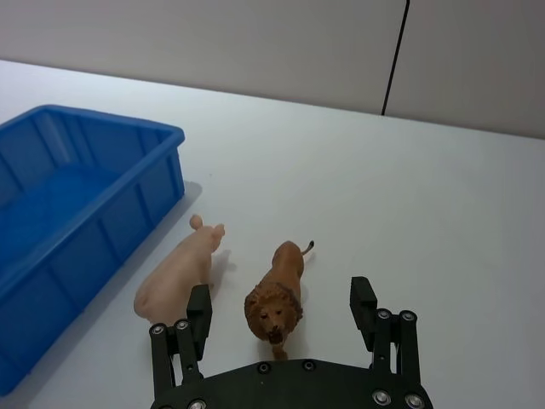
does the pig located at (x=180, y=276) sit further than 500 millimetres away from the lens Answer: No
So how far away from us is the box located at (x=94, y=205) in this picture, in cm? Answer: 23.7 centimetres
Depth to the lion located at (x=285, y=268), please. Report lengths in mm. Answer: 219 millimetres
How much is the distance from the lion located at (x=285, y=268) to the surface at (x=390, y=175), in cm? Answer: 21.9 centimetres
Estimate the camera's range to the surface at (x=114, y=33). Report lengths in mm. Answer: 557 millimetres
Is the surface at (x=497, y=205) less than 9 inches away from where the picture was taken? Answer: No
